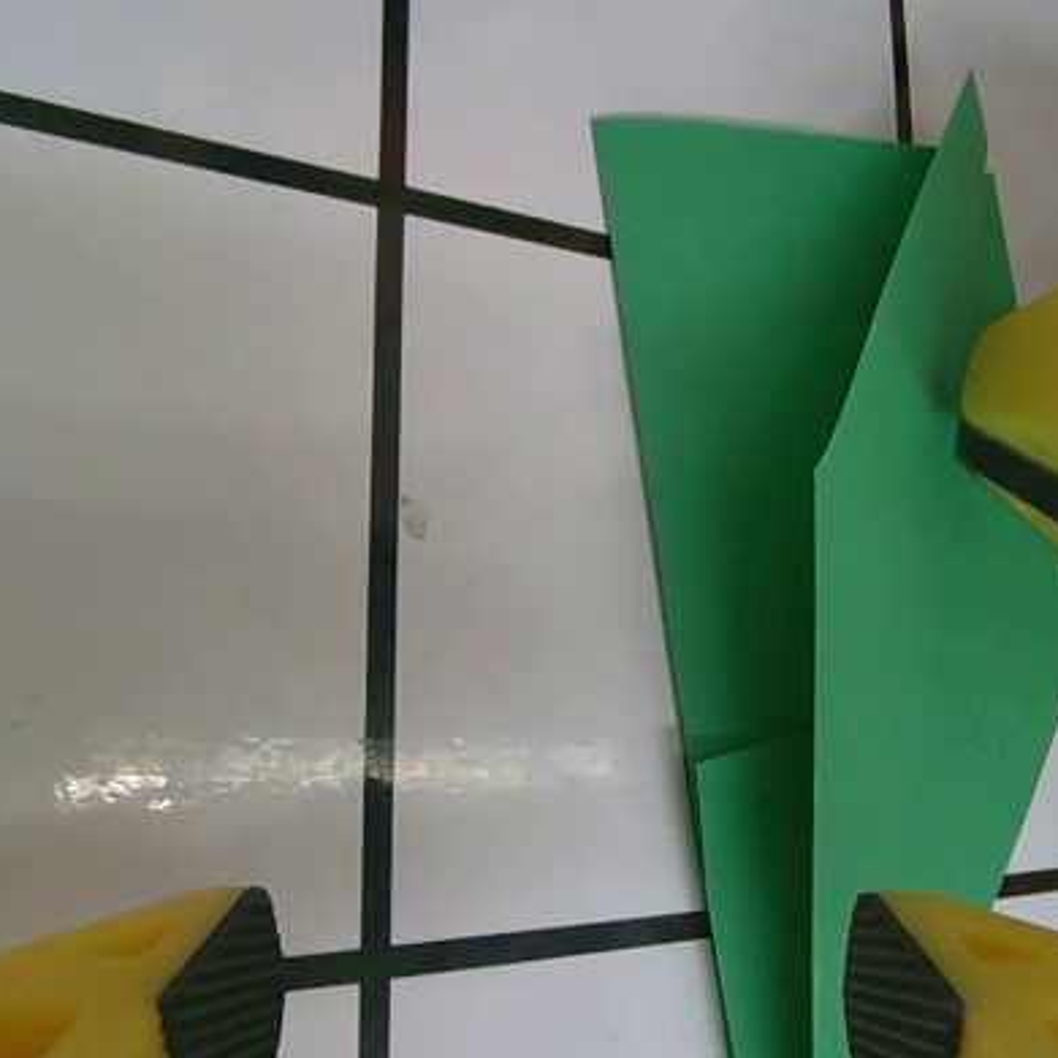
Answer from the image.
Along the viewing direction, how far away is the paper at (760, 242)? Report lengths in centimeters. 17.7 centimeters.
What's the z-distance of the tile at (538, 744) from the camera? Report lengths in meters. 0.146 meters.
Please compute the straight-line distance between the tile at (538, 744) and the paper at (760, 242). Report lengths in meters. 0.091 meters.
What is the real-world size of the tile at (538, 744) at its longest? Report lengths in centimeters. 9.6 centimeters.
